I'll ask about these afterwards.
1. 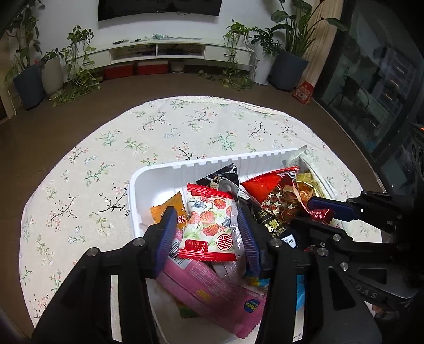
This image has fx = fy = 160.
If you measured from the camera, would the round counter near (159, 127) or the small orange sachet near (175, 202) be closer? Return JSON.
{"estimate": "small orange sachet"}
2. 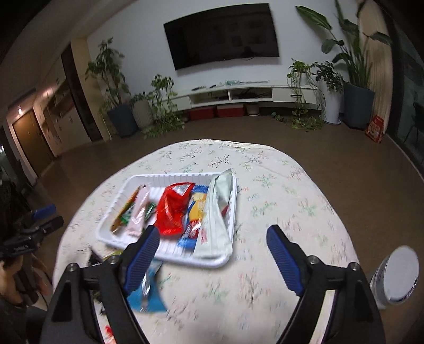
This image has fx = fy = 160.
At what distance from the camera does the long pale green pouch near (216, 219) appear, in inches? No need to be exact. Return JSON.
{"estimate_in": 9}
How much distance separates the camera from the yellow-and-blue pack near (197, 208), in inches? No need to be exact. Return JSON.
{"estimate_in": 11}
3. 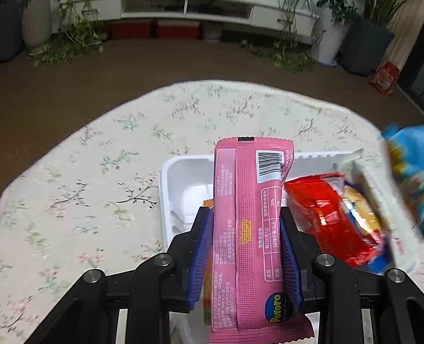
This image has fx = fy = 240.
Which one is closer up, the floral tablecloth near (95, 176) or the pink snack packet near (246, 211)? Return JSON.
{"estimate": "pink snack packet"}
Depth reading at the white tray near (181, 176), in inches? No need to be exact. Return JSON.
{"estimate_in": 10}
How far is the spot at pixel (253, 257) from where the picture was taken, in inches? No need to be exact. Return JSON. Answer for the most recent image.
{"estimate_in": 4}
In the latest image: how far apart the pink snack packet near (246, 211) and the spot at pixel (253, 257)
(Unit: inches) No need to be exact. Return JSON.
{"estimate_in": 1}
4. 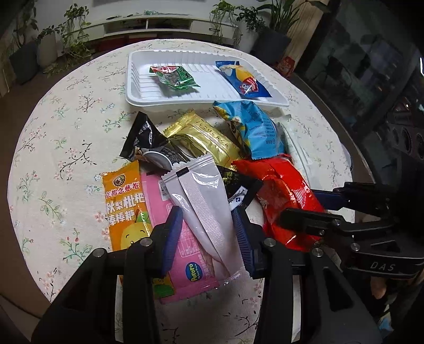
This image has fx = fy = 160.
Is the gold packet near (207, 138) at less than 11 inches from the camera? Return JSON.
{"estimate": true}
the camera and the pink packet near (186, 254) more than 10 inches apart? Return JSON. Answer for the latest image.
{"estimate": false}
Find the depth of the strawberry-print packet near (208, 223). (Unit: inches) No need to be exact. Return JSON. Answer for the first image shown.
{"estimate_in": 5}
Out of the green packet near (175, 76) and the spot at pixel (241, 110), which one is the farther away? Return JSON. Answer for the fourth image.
{"estimate": "green packet near (175, 76)"}
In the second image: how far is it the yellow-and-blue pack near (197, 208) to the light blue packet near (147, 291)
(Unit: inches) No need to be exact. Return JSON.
{"estimate_in": 6}
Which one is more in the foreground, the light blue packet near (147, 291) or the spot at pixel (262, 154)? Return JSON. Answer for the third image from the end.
{"estimate": "light blue packet near (147, 291)"}
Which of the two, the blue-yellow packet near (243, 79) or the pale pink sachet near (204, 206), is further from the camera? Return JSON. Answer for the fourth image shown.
{"estimate": "blue-yellow packet"}
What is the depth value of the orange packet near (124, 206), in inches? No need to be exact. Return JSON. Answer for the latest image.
{"estimate_in": 5}
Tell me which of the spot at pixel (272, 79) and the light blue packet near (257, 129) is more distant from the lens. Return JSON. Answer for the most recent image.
{"estimate": "spot at pixel (272, 79)"}
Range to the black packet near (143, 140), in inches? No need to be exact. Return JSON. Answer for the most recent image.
{"estimate_in": 6}
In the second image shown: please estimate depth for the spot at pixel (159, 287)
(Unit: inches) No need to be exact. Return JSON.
{"estimate_in": 8}
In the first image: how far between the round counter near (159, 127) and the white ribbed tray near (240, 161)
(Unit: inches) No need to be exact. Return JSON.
{"estimate_in": 6}
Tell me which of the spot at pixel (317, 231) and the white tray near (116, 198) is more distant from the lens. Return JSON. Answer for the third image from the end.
{"estimate": "white tray near (116, 198)"}
